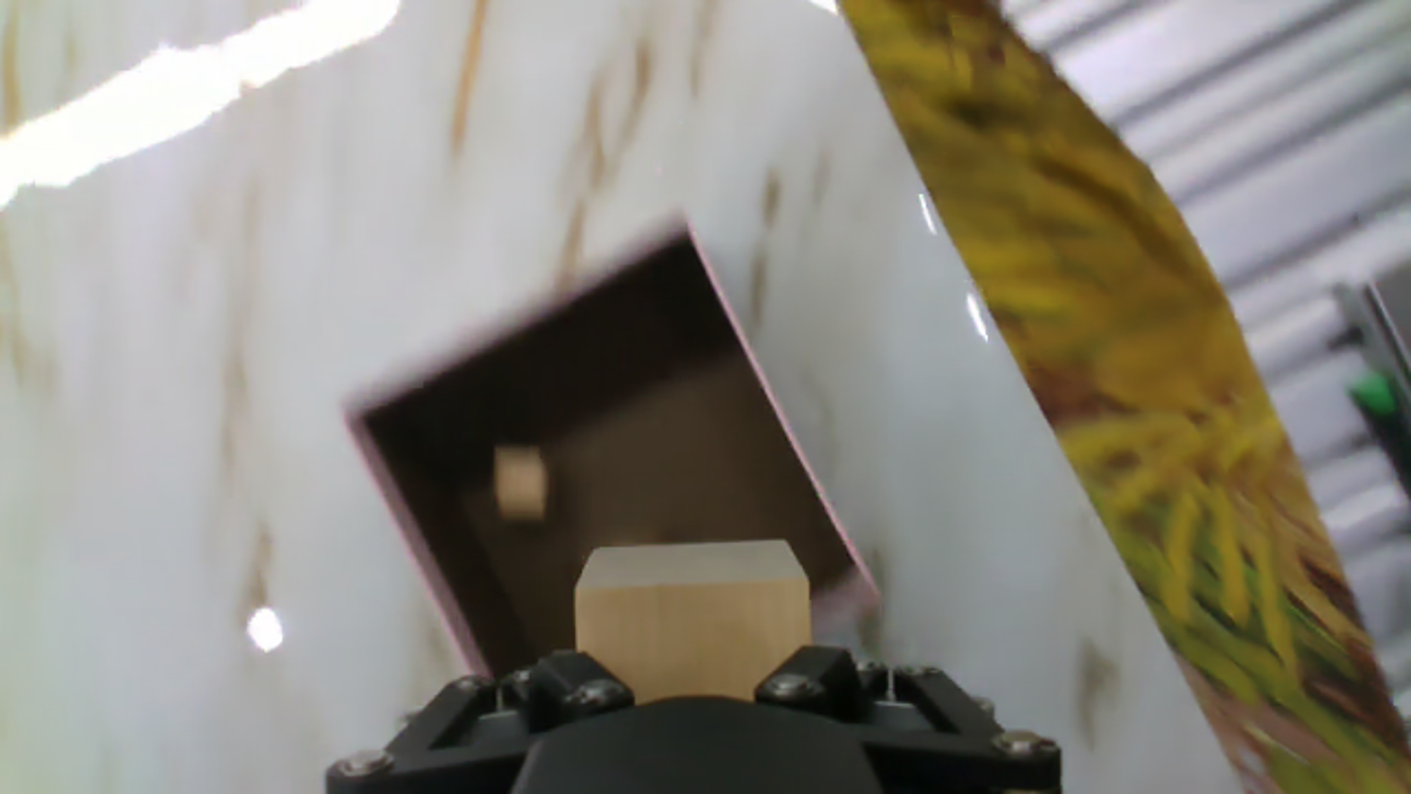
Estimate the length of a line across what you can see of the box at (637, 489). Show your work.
Physical span ≈ 15.4 cm
Opposite edges: (435, 594), (780, 416)
Span in the image = √((780 − 435)² + (594 − 416)²) = 388 px
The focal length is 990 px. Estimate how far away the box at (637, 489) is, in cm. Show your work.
Depth = focal length × physical span ÷ span in the image = 990 × 15.4 ÷ 388 = 39.3 cm
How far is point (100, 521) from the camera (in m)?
0.43
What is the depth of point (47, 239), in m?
0.44
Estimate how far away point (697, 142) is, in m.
0.42
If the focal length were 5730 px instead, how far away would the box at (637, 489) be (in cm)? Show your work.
Depth = focal length × physical span ÷ span in the image = 5730 × 15.4 ÷ 388 = 227.4 cm
